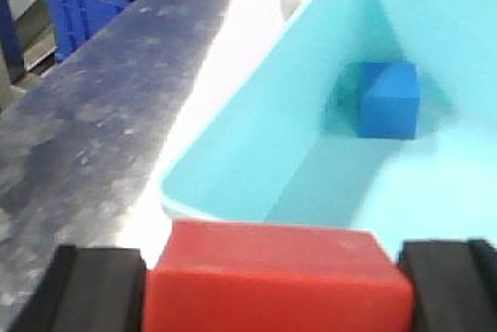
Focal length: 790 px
<question>Hit the small blue cube seen at <391, 94> from its right side, as seen in the image: would it move toward the picture's middle?
a) yes b) no</question>
<answer>a) yes</answer>
<question>Which direction of camera yaw, right or left, would take the small blue cube seen at <391, 94> farther from the middle of the image?
a) right b) left</question>
<answer>b) left</answer>
<question>If a torch held at the camera lights two identical objects, which ends up lit more weakly, the small blue cube seen at <391, 94> or the red cube seen at <277, 324>?
a) the small blue cube b) the red cube</question>
<answer>a) the small blue cube</answer>
